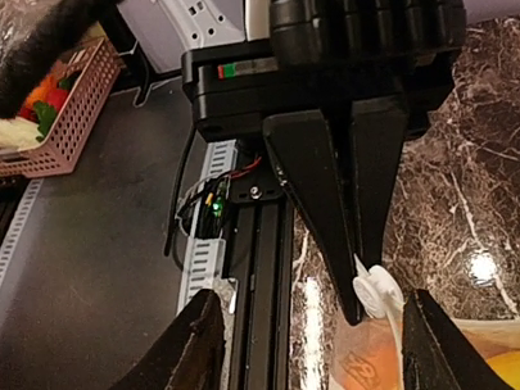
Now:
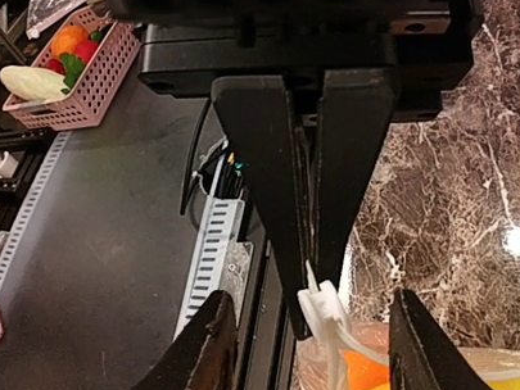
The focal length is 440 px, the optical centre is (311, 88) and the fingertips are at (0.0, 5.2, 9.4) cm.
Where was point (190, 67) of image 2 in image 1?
[243, 110]
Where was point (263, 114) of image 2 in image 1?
[309, 141]
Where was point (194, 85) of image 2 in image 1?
[243, 125]
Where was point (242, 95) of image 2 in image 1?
[290, 128]
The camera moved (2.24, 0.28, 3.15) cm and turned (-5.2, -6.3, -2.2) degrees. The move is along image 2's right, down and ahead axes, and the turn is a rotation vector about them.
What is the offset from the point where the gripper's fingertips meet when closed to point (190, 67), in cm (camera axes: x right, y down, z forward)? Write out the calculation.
Same point in image 1: (243, 110)
Lens distortion: small
With the camera's turn undone = (243, 110) rotated by (5.2, 6.3, 2.2) degrees = (292, 68)
Disparity in x = 292 − 190 = 102 px
Pixels from centre = 292 − 311 = -19 px
Depth = (focal length × move right − pixels from centre × move ahead) ÷ disparity = (440 × 2.24 − (-19) × 3.15) ÷ 102 = (985.6 − (-59.85)) ÷ 102 = 1045.45 ÷ 102 = 10.2 cm
Right of the camera = (x − centre x) × depth ÷ focal length = (190 − 311) × 10.2 ÷ 440 = -2.8 cm
Down from the camera = (y − centre y) × depth ÷ focal length = (67 − 88) × 10.2 ÷ 440 = -0.5 cm
From the fingertips = (right, down, depth) − fingertips = (-2.8, -0.5, 10.2) − (0.0, 5.2, 9.4) = (-2.8, -5.7, 0.8) cm
If I closed now, would that point be between the fingertips? no
